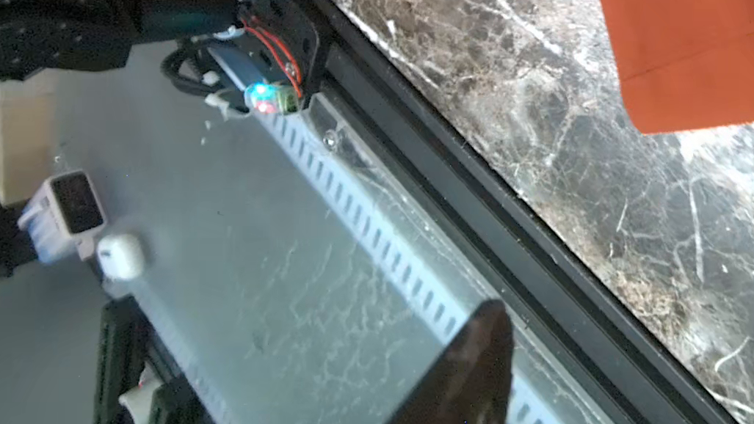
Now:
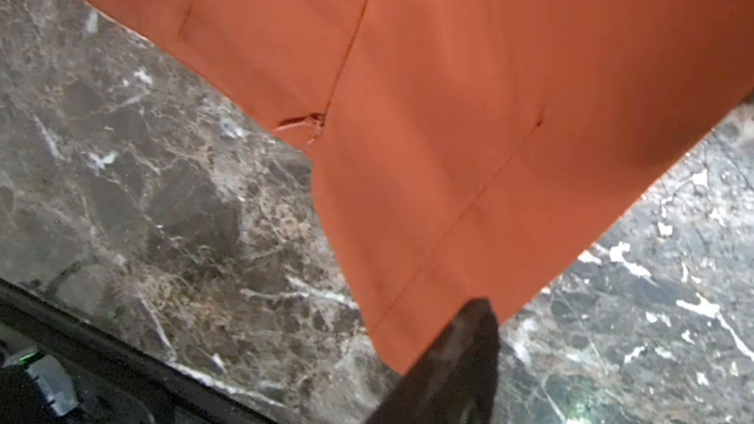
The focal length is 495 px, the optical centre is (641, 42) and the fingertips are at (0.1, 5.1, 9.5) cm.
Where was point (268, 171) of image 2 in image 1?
out of view
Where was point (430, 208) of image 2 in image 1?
[716, 15]
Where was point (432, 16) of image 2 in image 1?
out of view
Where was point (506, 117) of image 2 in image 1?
out of view
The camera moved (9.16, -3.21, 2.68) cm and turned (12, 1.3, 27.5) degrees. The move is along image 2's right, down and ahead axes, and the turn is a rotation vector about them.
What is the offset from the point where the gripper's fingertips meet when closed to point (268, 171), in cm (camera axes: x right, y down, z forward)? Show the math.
Match in image 1: out of view, so can't triangulate
Depth by eye ≈ 21.8 cm
Right of the camera ≈ -16.5 cm
Down from the camera ≈ 5.3 cm
Offset = (right, down, depth) − fingertips = (-16.5, 5.3, 21.8) − (0.1, 5.1, 9.5) = (-16.6, 0.2, 12.3) cm
Between the fingers? no
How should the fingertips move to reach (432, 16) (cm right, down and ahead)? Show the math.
Match in image 1: out of view, so can't triangulate
Depth by eye ≈ 15.4 cm
Right of the camera = (x − centre x) × depth / focal length = (432 − 641) × 15.4 / 495 = -6.5 cm
Down from the camera = (y − centre y) × depth / focal length = (16 − 42) × 15.4 / 495 = -0.8 cm
Offset = (right, down, depth) − fingertips = (-6.5, -0.8, 15.4) − (0.1, 5.1, 9.5) = (-6.6, -5.9, 5.9) cm
Between the fingers? no
